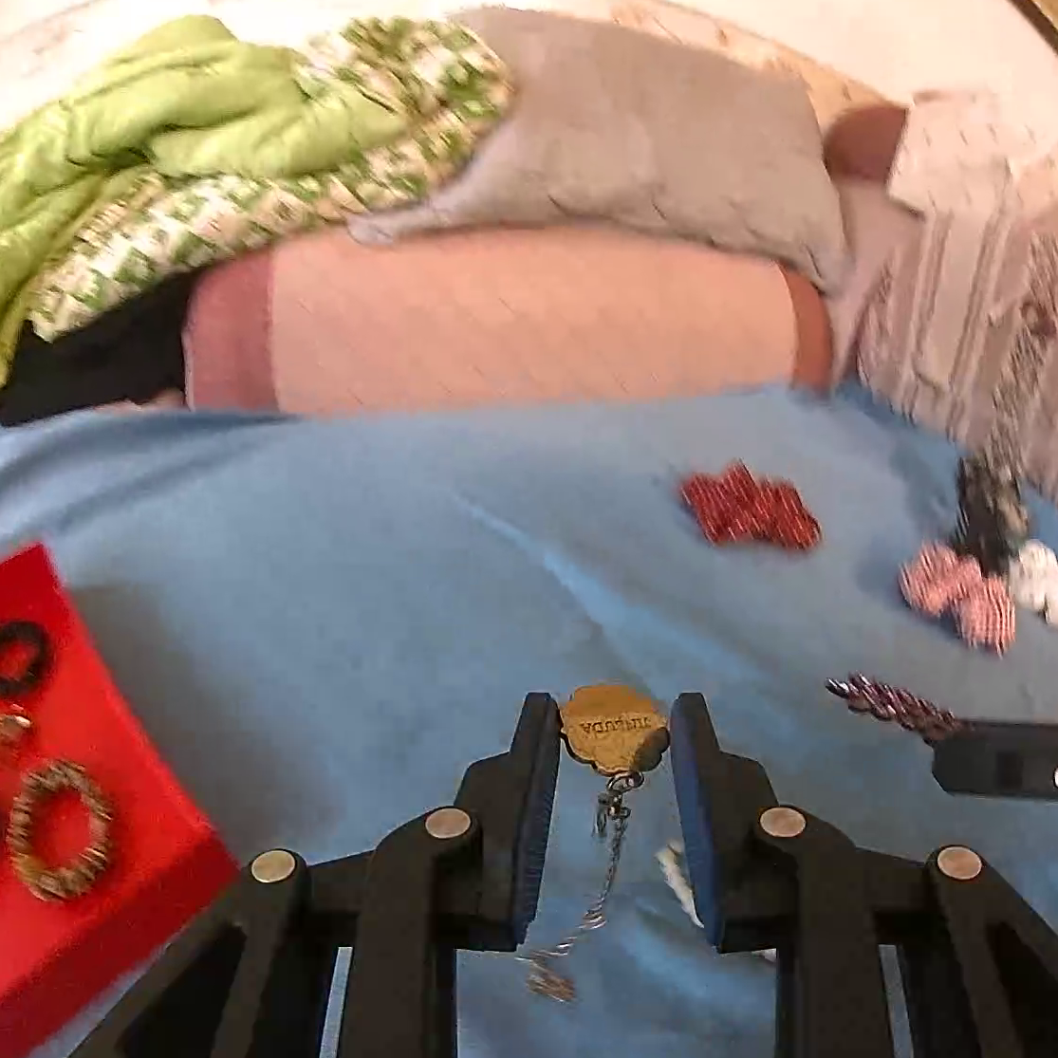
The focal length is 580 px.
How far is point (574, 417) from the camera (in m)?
0.559
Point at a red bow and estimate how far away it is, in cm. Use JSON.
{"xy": [733, 506], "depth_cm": 38.5}
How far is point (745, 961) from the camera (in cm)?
15.6
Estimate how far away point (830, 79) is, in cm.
76.8
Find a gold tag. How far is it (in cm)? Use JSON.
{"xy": [612, 729], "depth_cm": 11.8}
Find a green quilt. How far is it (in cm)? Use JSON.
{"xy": [206, 146], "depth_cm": 35.5}
